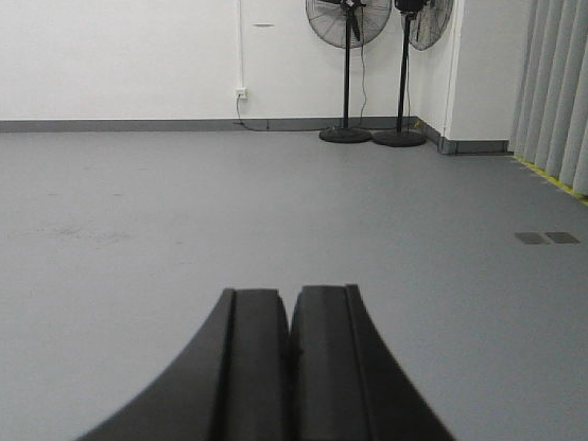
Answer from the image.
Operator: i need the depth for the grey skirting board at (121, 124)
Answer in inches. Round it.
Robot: 163
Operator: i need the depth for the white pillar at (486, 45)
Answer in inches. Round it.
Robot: 127
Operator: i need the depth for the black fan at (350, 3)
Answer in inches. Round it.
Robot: 143
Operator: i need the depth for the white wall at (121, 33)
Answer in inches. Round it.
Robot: 152
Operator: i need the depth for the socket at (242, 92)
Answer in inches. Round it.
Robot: 158
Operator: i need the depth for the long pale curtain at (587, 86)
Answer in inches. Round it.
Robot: 103
